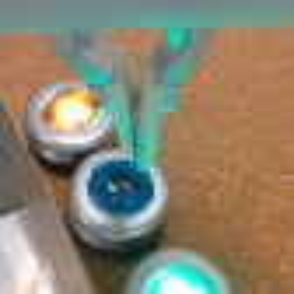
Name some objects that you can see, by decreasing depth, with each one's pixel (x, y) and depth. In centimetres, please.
round silver push light: [64, 120]; 26.5 cm
round silver push light: [113, 204]; 23.2 cm
round silver push light: [180, 271]; 21.3 cm

